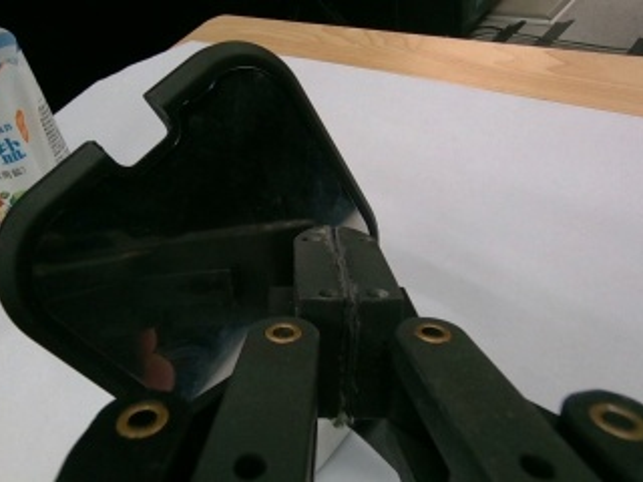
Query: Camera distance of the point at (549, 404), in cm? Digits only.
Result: 17.6
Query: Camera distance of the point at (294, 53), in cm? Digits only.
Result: 45.4
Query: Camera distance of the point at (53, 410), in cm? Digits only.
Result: 23.6
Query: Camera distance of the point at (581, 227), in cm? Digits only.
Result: 22.2
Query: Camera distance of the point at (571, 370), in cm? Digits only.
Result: 18.2
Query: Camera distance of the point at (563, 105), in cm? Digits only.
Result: 27.8
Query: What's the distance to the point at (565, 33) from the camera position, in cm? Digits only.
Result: 142.5
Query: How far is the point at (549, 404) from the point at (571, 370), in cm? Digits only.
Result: 1.8
